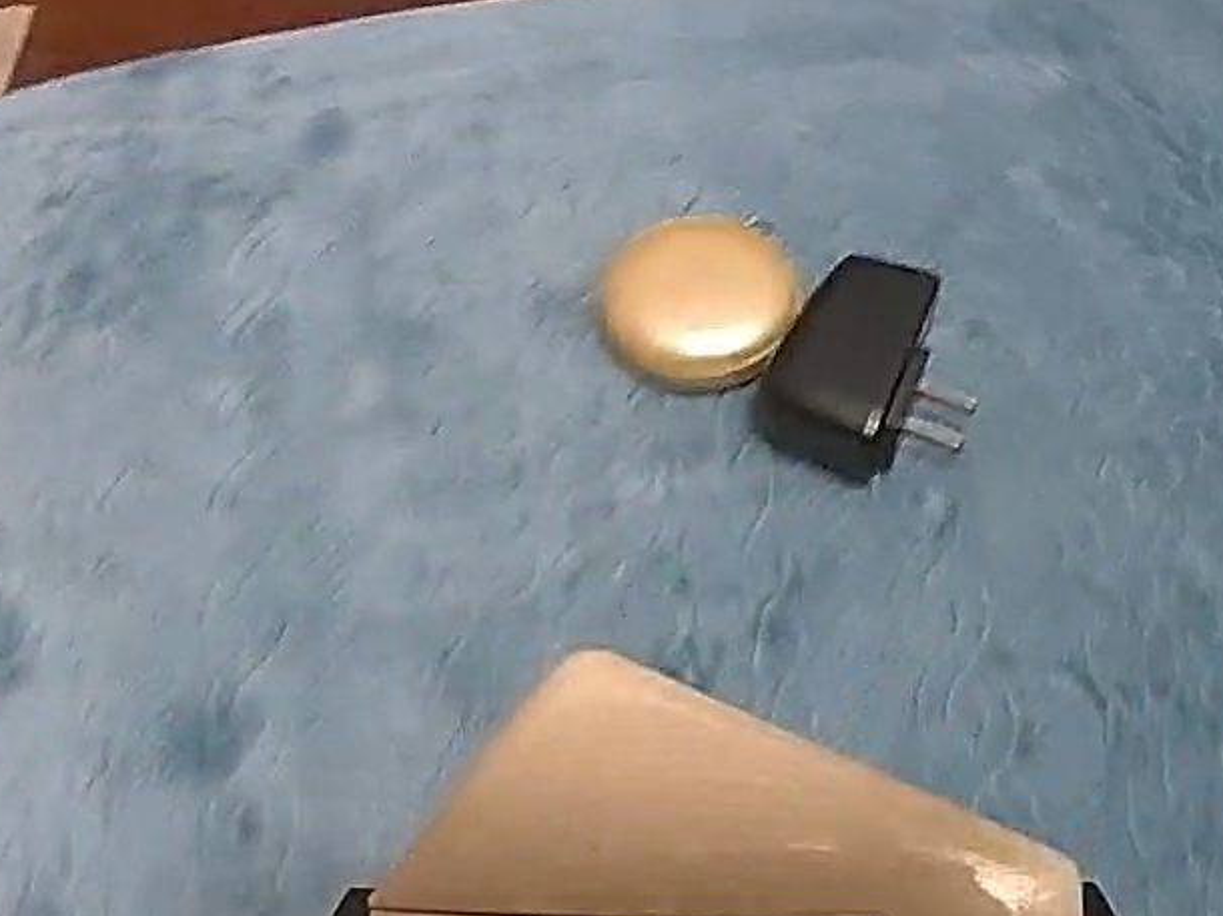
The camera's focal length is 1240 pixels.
After exchanging the two side halves of this picture, would the left half contain the black plug adapter?
A. yes
B. no
A. yes
Which side of centre would the black plug adapter appear on in a copy of this photo wrongly mirrored left-to-right twice, right or left?
A. left
B. right
B. right
